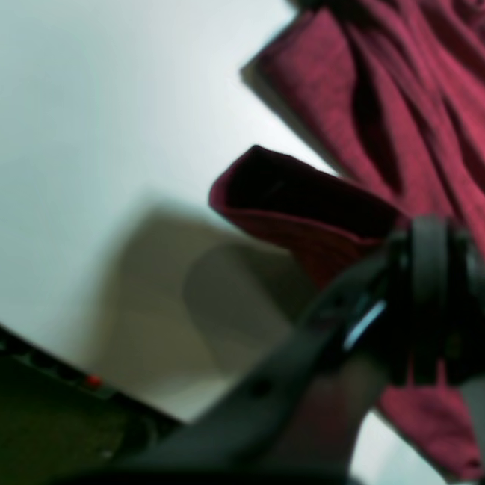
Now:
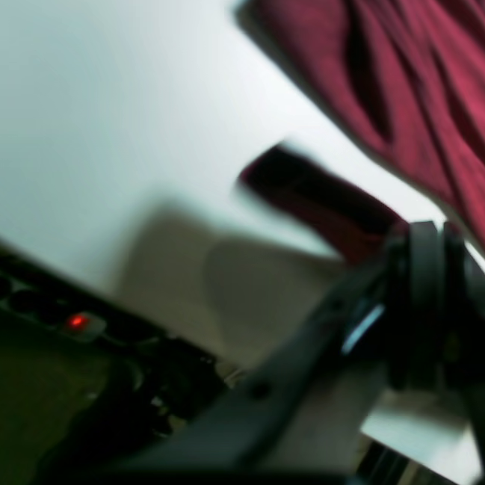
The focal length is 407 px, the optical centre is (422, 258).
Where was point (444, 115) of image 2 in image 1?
[458, 164]
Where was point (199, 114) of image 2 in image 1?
[202, 171]
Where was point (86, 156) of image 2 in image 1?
[83, 216]
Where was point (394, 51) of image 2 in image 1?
[404, 103]
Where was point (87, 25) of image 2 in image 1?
[92, 88]
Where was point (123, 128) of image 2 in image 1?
[123, 187]
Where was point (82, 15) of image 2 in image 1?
[88, 78]
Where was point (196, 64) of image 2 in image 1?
[201, 122]
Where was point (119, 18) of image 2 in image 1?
[124, 80]
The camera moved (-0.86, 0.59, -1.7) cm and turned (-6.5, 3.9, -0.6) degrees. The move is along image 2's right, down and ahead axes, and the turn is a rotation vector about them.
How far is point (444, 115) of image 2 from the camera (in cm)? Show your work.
Match in image 1: (458, 164)
Lens distortion: small
Corrected for the turn = (458, 164) rotated by (6.5, -3.9, 0.6) degrees = (432, 115)
Shift in x = 432 - 444 = -12 px
Pixels from centre = 432 - 422 = 10 px
Depth = (focal length · move right - pixels from centre · move ahead) / shift = (407 · (-0.86) - 10 · (-1.7)) / (-12) = (-350.02 - (-17)) / (-12) = -333.02 / (-12) = 27.8 cm
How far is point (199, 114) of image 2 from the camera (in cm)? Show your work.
Match in image 1: (202, 171)
Lens distortion: small
Corrected for the turn = (202, 171) rotated by (6.5, -3.9, 0.6) degrees = (158, 114)
Shift in x = 158 - 199 = -41 px
Pixels from centre = 158 - 422 = -264 px
Depth = (focal length · move right - pixels from centre · move ahead) / shift = (407 · (-0.86) - (-264) · (-1.7)) / (-41) = (-350.02 - 448.8) / (-41) = -798.82 / (-41) = 19.5 cm
